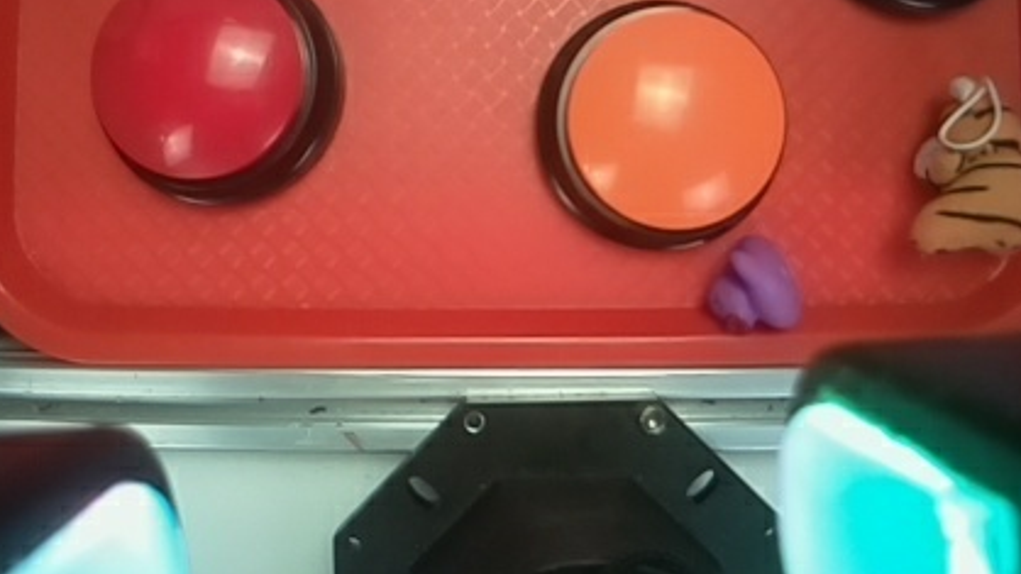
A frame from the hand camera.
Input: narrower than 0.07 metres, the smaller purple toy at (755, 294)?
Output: yep
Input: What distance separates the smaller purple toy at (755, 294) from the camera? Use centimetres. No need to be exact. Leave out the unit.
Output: 28
